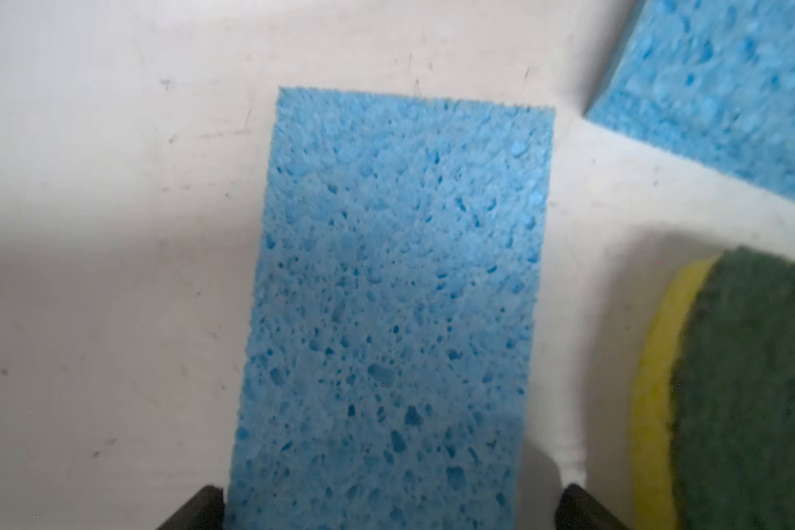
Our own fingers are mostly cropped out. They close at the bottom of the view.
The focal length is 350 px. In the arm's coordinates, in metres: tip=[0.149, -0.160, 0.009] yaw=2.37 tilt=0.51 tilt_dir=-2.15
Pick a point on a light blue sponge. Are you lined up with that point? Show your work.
Light blue sponge: at (380, 416)
Spot straight below the gripper: (384, 504)
Error right in the picture ≈ 0.000 m
Error up in the picture ≈ 0.023 m
Picture right, in the arm's axes = (cos(yaw), sin(yaw)) = (cos(2.37), sin(2.37)) = (-0.717, 0.697)
Picture up, in the arm's axes = (-sin(yaw), cos(yaw)) = (-0.697, -0.717)
Move = error right · picture right + error up · picture up = 0.000 · (-0.717, 0.697) + 0.023 · (-0.697, -0.717) = (-0.016, -0.016) m
New position = tip + move = (0.149, -0.160) + (-0.016, -0.016) = (0.133, -0.176) m
Length of the move = √((-0.016)² + (-0.016)²) = 0.023 m
Lined up (within 0.02 m)? 0.023 ≥ 0.02, so no
